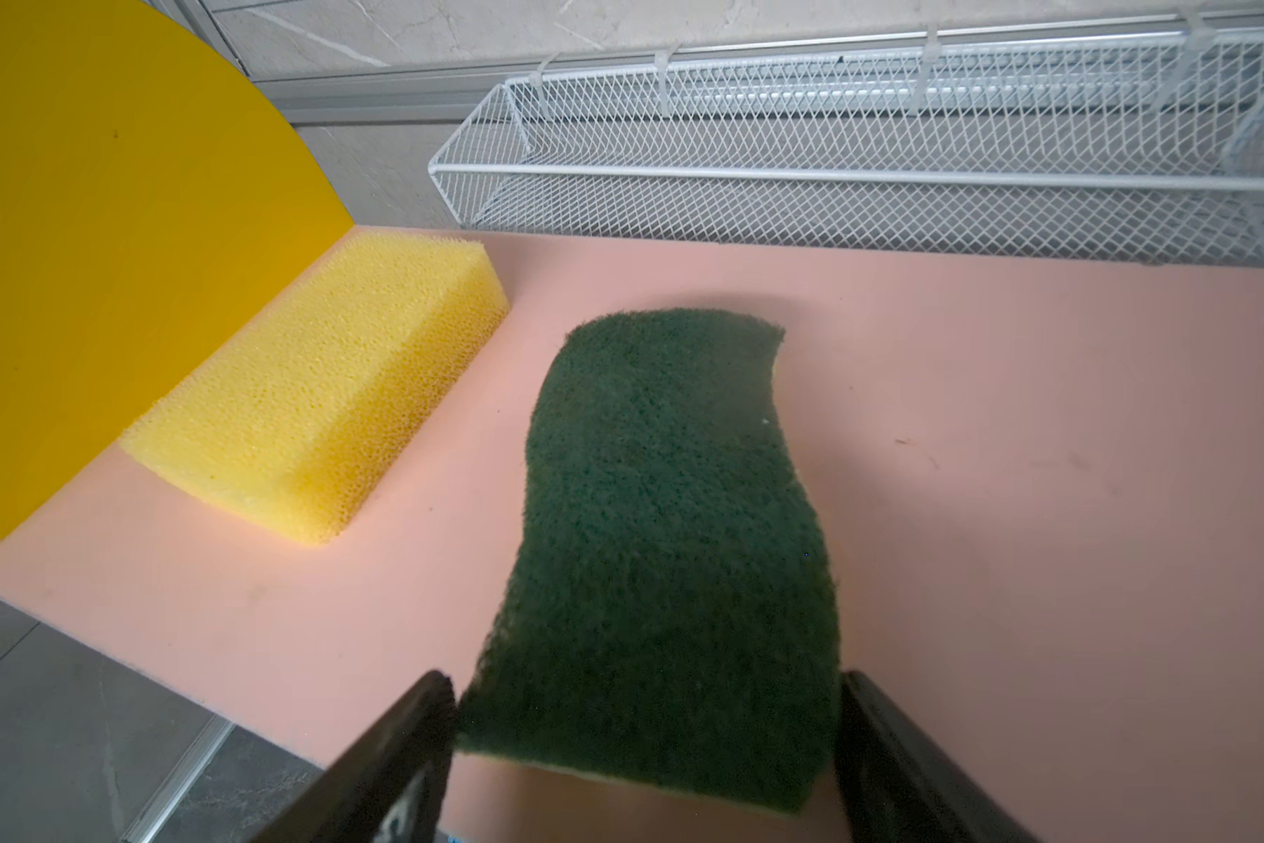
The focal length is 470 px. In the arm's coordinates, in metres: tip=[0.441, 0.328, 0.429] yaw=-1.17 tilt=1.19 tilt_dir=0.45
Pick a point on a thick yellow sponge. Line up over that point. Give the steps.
Thick yellow sponge: pixel (283, 428)
Going straight down, the gripper lands at: (646, 707)
Error right in the image ≈ -0.102 m
Error up in the image ≈ 0.065 m
Image right, in the arm's axes = (cos(yaw), sin(yaw)) = (cos(-1.17), sin(-1.17)) = (0.390, -0.921)
Image up, in the arm's axes = (-sin(yaw), cos(yaw)) = (0.921, 0.390)
Move = error right * image right + error up * image up = -0.102 * (0.390, -0.921) + 0.065 * (0.921, 0.390) = (0.020, 0.119) m
Target = tip + move = (0.441, 0.328) + (0.020, 0.119) = (0.461, 0.447) m
Distance to move = sqrt(0.020^2 + 0.119^2) = 0.121 m
Already lined up (within 0.02 m)? 0.121 >= 0.02, so no
